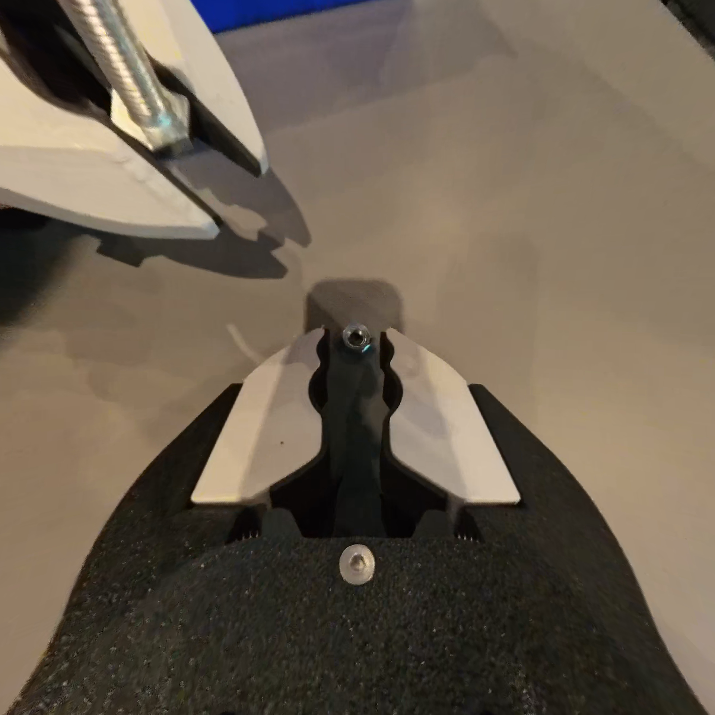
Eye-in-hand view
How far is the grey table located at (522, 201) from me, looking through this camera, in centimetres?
Estimated at 17.8 centimetres.
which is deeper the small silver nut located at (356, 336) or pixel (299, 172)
I think pixel (299, 172).
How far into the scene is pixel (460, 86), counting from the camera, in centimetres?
Roughly 19.8 centimetres from the viewpoint.
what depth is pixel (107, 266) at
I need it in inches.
5.8 inches.
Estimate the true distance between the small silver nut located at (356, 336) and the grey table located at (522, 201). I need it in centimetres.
Just about 13.3 centimetres.
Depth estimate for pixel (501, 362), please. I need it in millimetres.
Roughly 151 millimetres from the viewpoint.
